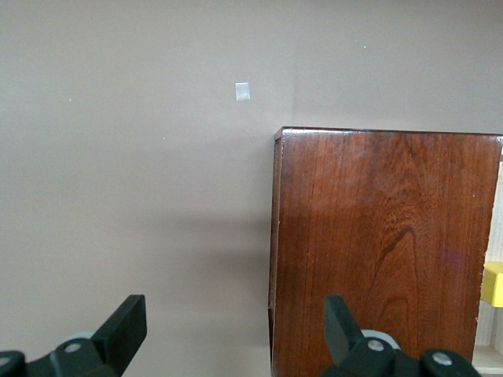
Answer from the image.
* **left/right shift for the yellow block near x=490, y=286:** 34.5 cm to the right
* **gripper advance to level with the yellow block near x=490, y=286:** 25.8 cm
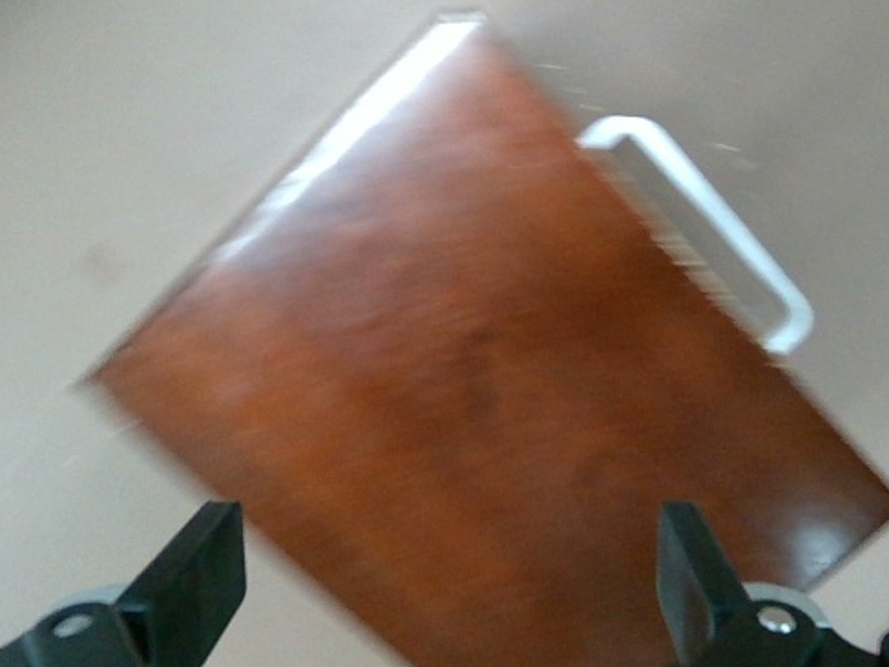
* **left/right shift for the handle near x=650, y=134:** 9.3 cm to the right
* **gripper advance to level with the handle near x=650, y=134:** 22.7 cm
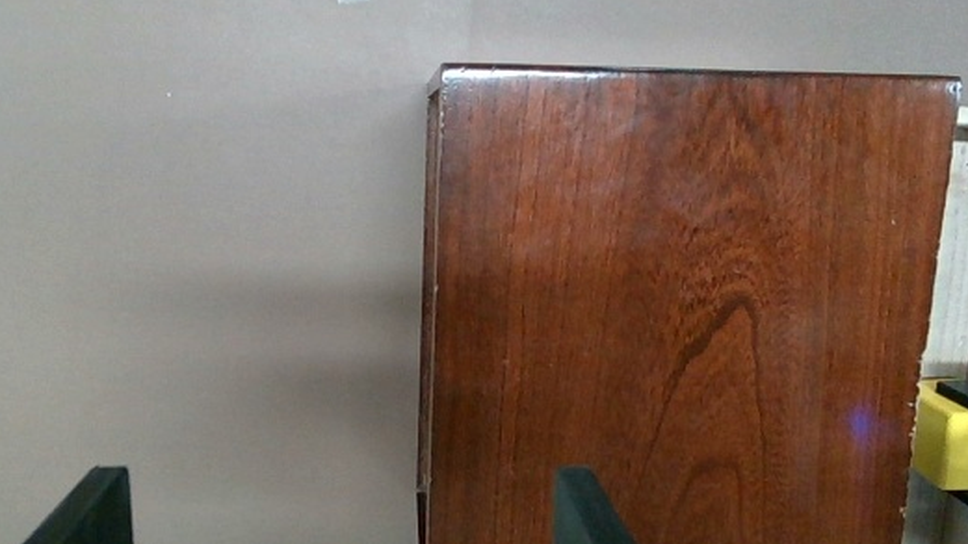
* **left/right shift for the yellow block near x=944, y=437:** 34.1 cm to the right
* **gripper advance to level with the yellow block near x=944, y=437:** 25.4 cm
